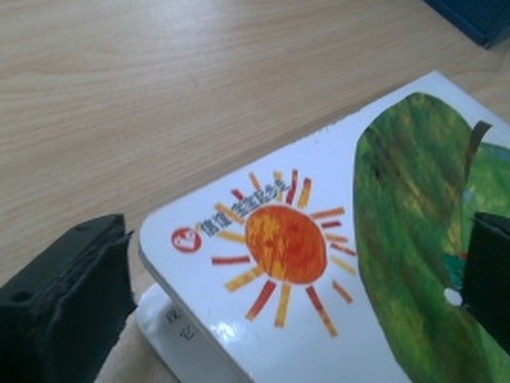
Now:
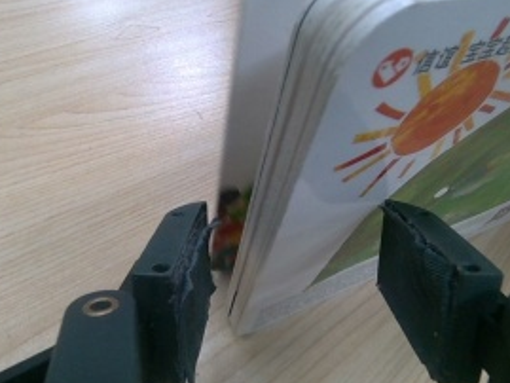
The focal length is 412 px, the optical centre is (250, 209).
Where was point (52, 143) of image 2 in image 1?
[15, 111]
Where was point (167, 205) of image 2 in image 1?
[155, 197]
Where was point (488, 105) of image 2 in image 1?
moved
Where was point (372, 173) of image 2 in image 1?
moved
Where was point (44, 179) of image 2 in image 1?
[5, 159]
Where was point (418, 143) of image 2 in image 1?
moved
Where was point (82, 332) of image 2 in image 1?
on the gripper
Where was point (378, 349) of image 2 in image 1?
hidden
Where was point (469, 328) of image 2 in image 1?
on the gripper
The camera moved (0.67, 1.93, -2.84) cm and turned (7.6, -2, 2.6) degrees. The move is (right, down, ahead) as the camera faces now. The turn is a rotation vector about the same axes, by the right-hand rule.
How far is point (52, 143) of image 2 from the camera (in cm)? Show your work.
Match in image 1: (15, 111)
Lens distortion: small
Corrected for the turn = (15, 111) rotated by (-7.6, 2, -2.6) degrees = (35, 178)
Shift in y = 178 - 143 = 35 px
Pixels from centre = 178 - 209 = -31 px
Depth = (focal length * move down - pixels from centre * move ahead) / shift = (412 * 1.93 - (-31) * (-2.84)) / 35 = (795.16 - 88.04) / 35 = 707.12 / 35 = 20.2 cm
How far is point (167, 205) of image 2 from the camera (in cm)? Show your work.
Match in image 1: (155, 197)
Lens distortion: small
Corrected for the turn = (155, 197) rotated by (-7.6, 2, -2.6) degrees = (170, 256)
Shift in y = 256 - 205 = 51 px
Pixels from centre = 256 - 209 = 47 px
Depth = (focal length * move down - pixels from centre * move ahead) / shift = (412 * 1.93 - 47 * (-2.84)) / 51 = (795.16 - (-133.48)) / 51 = 928.64 / 51 = 18.2 cm
